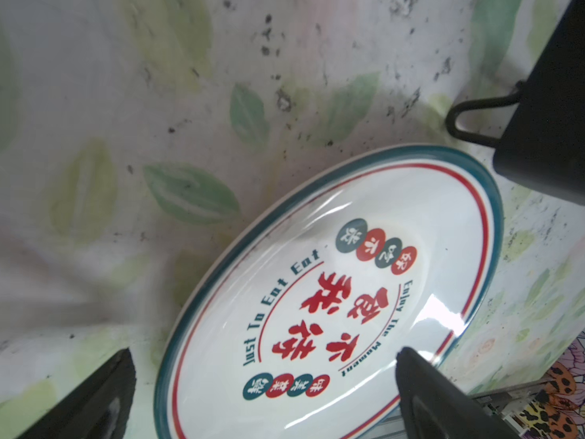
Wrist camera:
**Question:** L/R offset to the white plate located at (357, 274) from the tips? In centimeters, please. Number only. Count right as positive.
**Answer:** 4.8

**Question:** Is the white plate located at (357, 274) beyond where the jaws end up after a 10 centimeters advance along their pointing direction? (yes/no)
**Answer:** no

